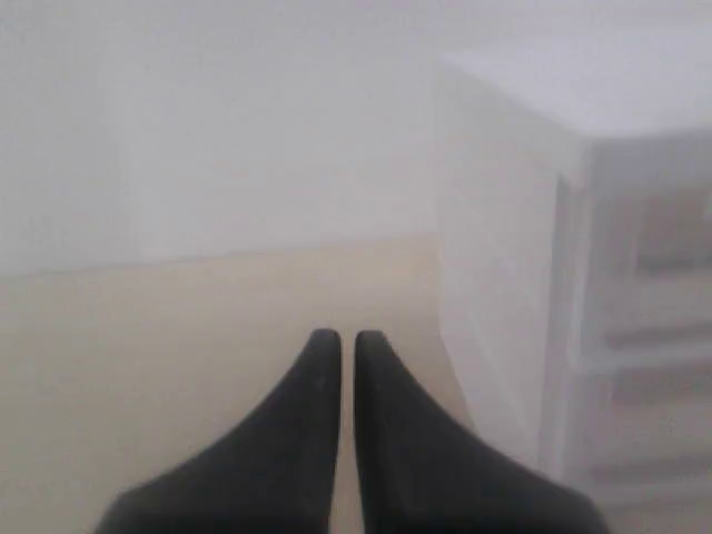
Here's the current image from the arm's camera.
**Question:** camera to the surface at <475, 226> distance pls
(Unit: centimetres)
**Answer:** Depth: 35 cm.

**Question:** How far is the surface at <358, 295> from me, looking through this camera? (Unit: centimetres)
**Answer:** That's 58 cm.

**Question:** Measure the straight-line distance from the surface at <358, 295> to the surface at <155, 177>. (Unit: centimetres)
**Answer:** Close to 27 cm.

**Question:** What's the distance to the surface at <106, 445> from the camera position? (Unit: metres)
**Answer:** The camera is 0.41 m from the surface at <106, 445>.

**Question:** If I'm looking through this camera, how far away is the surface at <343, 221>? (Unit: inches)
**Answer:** Roughly 26 in from the viewpoint.

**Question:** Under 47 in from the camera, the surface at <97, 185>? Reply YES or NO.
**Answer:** YES

